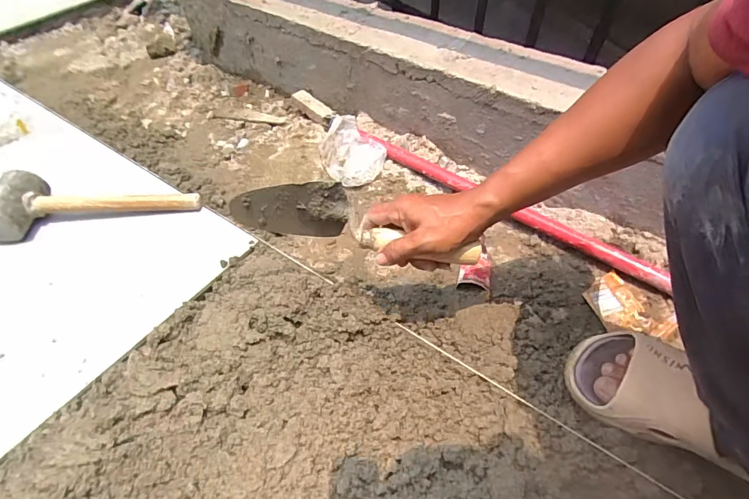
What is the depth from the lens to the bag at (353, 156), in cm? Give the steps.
Edge pixels: (326, 131), (375, 179)
True size parallel to the image plane ~ 12.6 cm
Size in the image = sqrt((375 - 326)**2 + (179 - 131)**2) = 69 px
Focal length ~ 420 px
Distance = focal length * true size / size in the image = 420 * 12.6 / 69 = 76.7 cm
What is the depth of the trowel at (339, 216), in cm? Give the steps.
Edge pixels: (230, 201), (482, 245)
True size parallel to the image plane ~ 28.6 cm
Size in the image = sqrt((482 - 230)**2 + (245 - 201)**2) = 256 px
Distance = focal length * true size / size in the image = 420 * 28.6 / 256 = 46.9 cm
